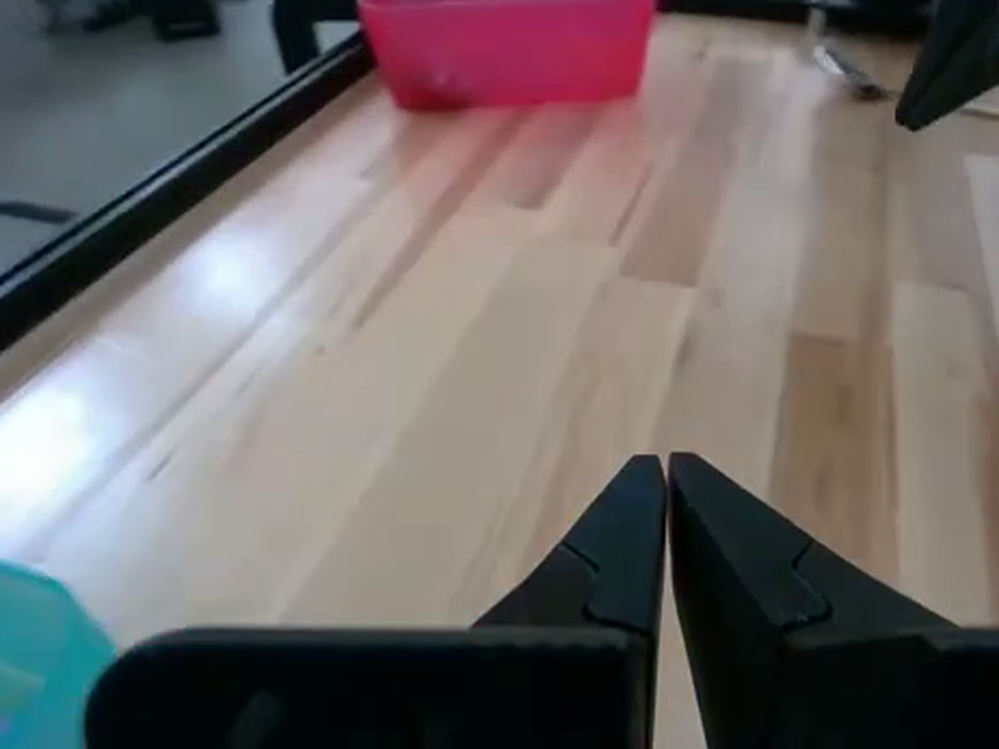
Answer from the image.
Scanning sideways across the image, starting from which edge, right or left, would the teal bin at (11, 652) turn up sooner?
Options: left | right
left
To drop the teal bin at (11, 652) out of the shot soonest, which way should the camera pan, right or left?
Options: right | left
right
